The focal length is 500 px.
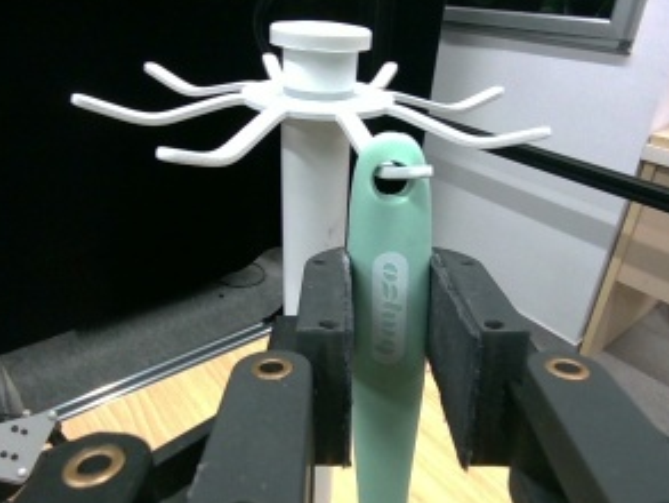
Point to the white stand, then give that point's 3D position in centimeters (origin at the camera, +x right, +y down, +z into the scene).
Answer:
[318, 156], at (-0.4, -2.4, 12.8)

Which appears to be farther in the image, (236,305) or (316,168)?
(236,305)

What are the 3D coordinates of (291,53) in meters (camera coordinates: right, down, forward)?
(-0.010, -0.046, 0.117)

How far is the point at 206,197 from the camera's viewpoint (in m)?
1.519

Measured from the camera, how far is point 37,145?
115.8 centimetres

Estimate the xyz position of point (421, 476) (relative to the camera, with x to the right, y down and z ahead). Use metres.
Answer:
(0.089, 0.231, 0.504)

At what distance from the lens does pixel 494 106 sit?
1.543 m

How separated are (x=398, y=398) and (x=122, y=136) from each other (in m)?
1.328

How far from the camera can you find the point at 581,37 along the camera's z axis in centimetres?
127.5

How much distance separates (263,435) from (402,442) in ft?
0.256

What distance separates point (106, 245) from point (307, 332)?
4.733 feet

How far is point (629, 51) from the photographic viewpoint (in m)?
1.198

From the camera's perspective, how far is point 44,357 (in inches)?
57.93

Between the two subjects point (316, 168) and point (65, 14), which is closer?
point (316, 168)

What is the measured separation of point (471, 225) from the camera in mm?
1740

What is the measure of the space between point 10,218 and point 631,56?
154.9 centimetres

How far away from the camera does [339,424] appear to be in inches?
3.12

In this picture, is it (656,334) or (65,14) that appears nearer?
(65,14)
